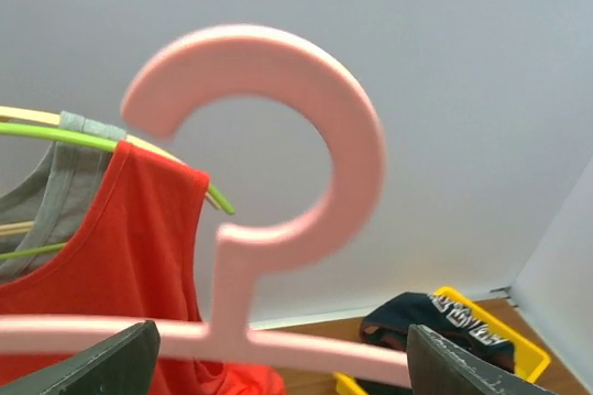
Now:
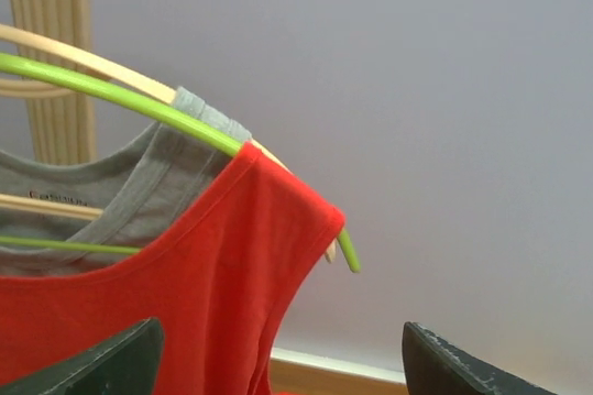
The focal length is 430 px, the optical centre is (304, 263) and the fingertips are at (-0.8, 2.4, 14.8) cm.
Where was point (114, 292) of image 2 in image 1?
[57, 282]
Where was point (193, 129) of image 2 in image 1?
[82, 140]
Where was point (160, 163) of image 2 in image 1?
[65, 171]
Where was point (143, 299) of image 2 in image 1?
[81, 282]
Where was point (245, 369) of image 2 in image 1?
[180, 316]
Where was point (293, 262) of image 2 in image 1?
[183, 219]
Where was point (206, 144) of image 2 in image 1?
[94, 149]
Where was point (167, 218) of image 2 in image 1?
[84, 212]
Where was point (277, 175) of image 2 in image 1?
[149, 157]
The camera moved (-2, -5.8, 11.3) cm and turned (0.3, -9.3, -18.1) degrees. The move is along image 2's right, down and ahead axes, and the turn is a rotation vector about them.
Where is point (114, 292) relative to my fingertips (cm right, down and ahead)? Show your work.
In image 1: (57, 282)
Lens distortion: small
Without the rotation = (57, 282) rotated by (-0.3, 9.3, 18.1) degrees = (147, 221)
Disparity in y = 221 - 292 = -71 px
Pixels from centre = 221 - 263 = -42 px
Depth = (focal length · move down - pixels from centre · move ahead) / disparity = (430 · (-5.8) - (-42) · 11.3) / (-71) = (-2494 - (-474.6)) / (-71) = -2019.4 / (-71) = 28.4 cm
Right of the camera = (x - centre x) · depth / focal length = (114 - 304) · 28.4 / 430 = -12.5 cm
Down from the camera = (y - centre y) · depth / focal length = (292 - 263) · 28.4 / 430 = 1.9 cm
Offset = (right, down, depth) - fingertips = (-12.5, 1.9, 28.4) - (-0.8, 2.4, 14.8) = (-11.7, -0.5, 13.6) cm
Between the fingers? no
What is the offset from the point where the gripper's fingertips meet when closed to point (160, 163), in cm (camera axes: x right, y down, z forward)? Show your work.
In image 1: (65, 171)
Lens distortion: small
Without the rotation = (65, 171) rotated by (-0.3, 9.3, 18.1) degrees = (185, 125)
Disparity in y = 125 - 163 = -38 px
Pixels from centre = 125 - 263 = -138 px
Depth = (focal length · move down - pixels from centre · move ahead) / disparity = (430 · (-5.8) - (-138) · 11.3) / (-38) = (-2494 - (-1559.4)) / (-38) = -934.6 / (-38) = 24.6 cm
Right of the camera = (x - centre x) · depth / focal length = (160 - 304) · 24.6 / 430 = -8.2 cm
Down from the camera = (y - centre y) · depth / focal length = (163 - 263) · 24.6 / 430 = -5.7 cm
Offset = (right, down, depth) - fingertips = (-8.2, -5.7, 24.6) - (-0.8, 2.4, 14.8) = (-7.4, -8.1, 9.8) cm
Between the fingers? no
